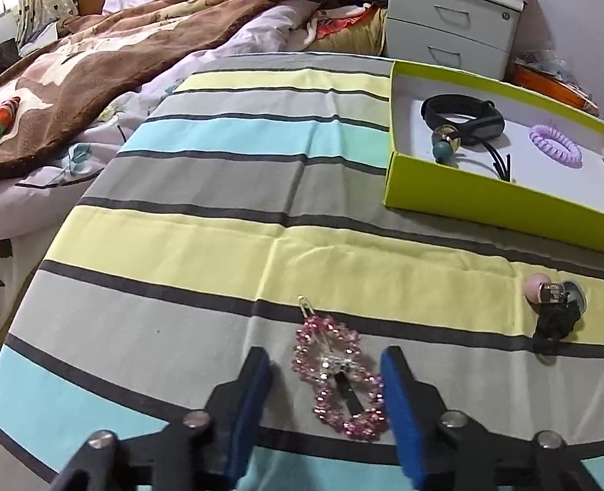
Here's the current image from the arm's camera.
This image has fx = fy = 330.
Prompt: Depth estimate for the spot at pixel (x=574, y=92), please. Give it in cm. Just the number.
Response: 78.0

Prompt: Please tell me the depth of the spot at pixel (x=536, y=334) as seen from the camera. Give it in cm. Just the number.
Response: 11.7

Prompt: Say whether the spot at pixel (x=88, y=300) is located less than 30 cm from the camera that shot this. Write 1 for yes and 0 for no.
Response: 1

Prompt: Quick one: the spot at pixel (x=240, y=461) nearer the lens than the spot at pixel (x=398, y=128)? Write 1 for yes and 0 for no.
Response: 1

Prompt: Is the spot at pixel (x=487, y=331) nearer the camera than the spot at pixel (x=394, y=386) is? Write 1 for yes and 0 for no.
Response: 0

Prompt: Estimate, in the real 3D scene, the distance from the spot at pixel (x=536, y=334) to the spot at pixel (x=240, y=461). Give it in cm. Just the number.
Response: 13.1

